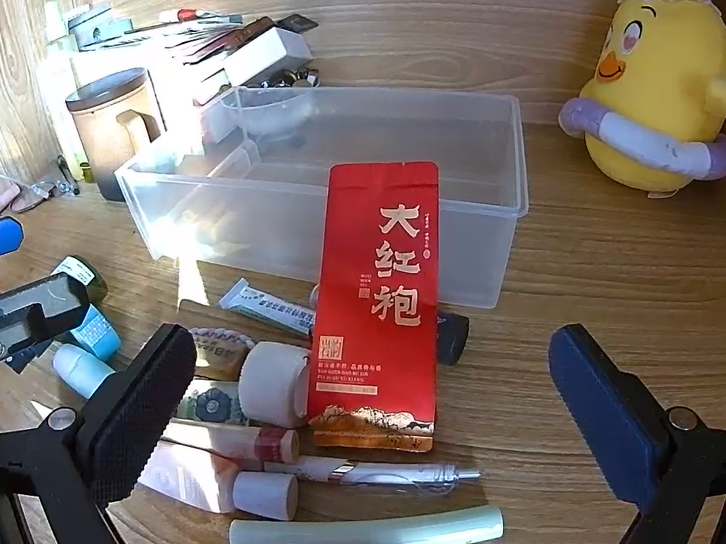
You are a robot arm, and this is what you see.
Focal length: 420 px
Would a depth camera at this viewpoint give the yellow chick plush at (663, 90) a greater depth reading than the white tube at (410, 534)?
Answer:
Yes.
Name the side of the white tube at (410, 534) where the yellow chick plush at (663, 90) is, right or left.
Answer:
Right.
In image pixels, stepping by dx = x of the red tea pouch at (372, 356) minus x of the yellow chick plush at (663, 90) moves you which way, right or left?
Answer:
Left.
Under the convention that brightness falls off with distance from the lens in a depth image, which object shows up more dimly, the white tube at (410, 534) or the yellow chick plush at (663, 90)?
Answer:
The yellow chick plush.
